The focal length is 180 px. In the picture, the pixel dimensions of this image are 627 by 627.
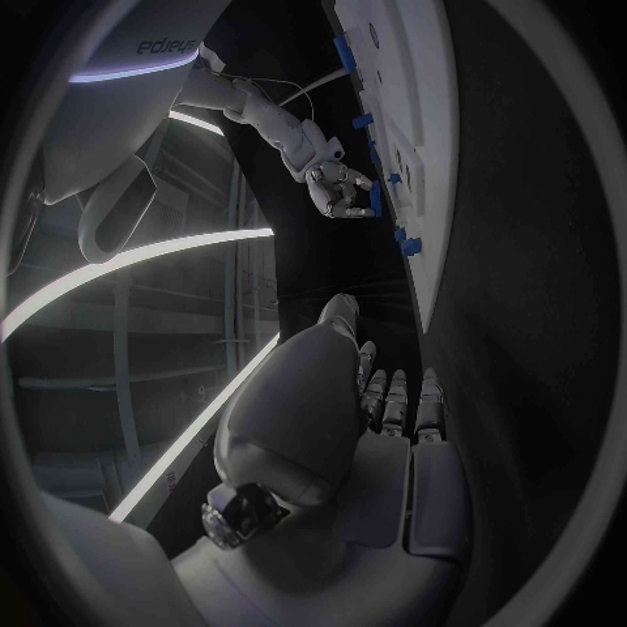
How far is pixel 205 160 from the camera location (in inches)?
82.28

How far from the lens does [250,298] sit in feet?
7.871

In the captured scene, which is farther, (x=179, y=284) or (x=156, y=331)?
(x=179, y=284)

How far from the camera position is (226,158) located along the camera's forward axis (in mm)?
2426

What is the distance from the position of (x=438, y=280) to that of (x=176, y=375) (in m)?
2.327

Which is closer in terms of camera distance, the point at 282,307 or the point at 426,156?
the point at 426,156

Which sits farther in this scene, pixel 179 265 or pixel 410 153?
pixel 179 265

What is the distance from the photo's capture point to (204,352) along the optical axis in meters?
1.962

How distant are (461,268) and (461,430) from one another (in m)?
0.118

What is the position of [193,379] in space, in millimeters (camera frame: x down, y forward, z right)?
(629, 1814, -1475)

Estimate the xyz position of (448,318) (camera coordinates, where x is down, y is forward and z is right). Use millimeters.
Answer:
(3, 150, 131)

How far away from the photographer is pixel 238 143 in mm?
1022

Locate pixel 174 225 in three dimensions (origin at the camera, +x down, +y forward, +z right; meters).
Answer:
(-0.898, 1.734, -1.790)

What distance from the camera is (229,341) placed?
204.9 centimetres

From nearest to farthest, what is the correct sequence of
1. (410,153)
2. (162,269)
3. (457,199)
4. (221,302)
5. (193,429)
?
(457,199)
(410,153)
(193,429)
(162,269)
(221,302)

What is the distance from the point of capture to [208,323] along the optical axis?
196.1 cm

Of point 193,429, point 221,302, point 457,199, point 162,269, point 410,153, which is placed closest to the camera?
point 457,199

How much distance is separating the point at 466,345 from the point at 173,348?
91.83 inches

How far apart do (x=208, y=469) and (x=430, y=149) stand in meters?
1.301

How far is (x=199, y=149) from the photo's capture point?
1971 mm

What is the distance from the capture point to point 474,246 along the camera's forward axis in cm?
7.9

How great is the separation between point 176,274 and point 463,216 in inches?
97.15

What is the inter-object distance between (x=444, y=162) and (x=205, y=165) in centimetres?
322.7
